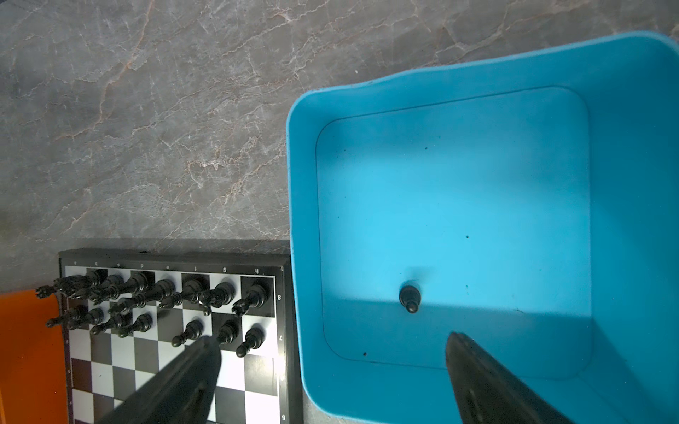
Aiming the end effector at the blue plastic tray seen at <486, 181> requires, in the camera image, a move up.
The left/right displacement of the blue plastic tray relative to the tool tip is 11.1 cm to the right.
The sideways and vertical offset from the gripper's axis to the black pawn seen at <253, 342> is 6.2 cm to the left and 8.8 cm down.
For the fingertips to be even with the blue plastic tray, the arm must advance 9.5 cm.
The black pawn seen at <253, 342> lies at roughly 19.3 cm from the camera.
